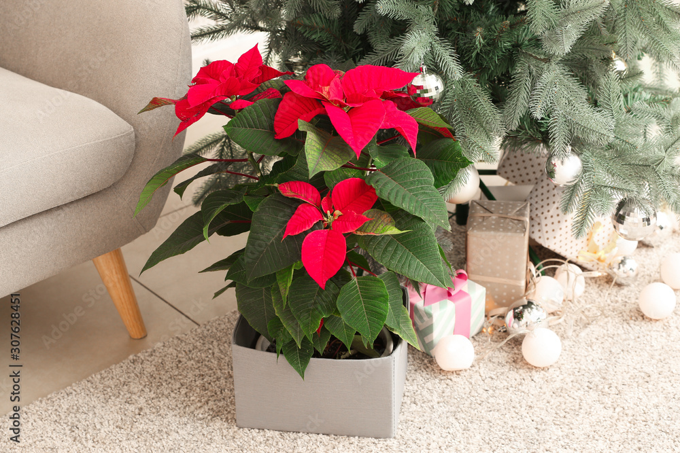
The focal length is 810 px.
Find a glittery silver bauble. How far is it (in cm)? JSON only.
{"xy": [633, 221], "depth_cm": 149.4}
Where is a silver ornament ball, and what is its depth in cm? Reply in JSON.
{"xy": [525, 317], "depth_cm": 146.0}
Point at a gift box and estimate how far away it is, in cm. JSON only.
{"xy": [551, 214], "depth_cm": 160.7}
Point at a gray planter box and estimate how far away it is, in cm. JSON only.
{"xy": [319, 391], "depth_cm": 127.5}
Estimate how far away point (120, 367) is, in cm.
146.9
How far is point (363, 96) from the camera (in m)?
1.09
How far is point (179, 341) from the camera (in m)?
1.53
